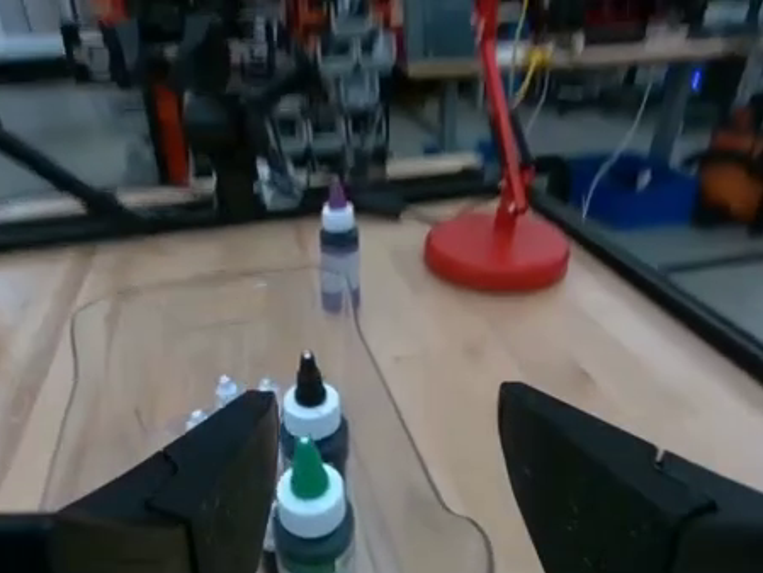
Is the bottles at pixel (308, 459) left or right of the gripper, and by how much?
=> It's 2.3 cm to the left.
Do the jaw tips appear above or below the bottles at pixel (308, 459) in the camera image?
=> The jaw tips appear above the bottles at pixel (308, 459) in the camera image.
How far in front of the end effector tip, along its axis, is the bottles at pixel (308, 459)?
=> Estimated 8.8 cm.
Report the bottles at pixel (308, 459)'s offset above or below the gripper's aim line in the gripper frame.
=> Go 7.8 cm down.
